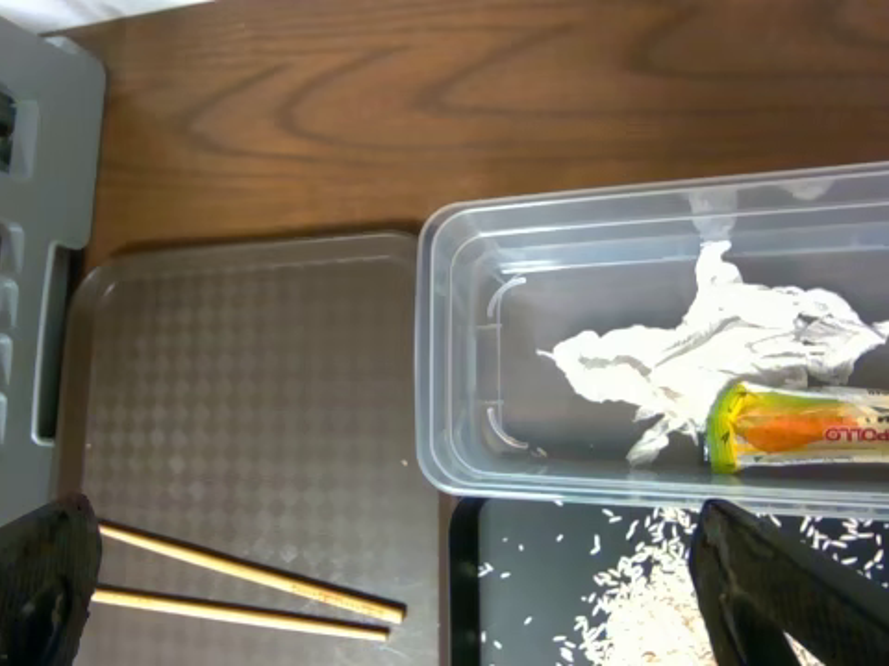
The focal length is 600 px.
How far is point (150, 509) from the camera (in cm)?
42.4
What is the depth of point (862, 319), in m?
0.307
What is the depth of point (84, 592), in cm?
9.2
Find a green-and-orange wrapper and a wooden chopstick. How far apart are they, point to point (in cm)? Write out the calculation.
Green-and-orange wrapper: at (776, 426), depth ≈ 28.6 cm
Wooden chopstick: at (193, 555), depth ≈ 40.7 cm
Gap in the image plane ≈ 33.6 cm
Depth gap = 40.7 − 28.6 = 12.1 cm
Distance = √(gap in the image plane² + depth gap²) = √(33.6² + 12.1²) = 35.7 cm
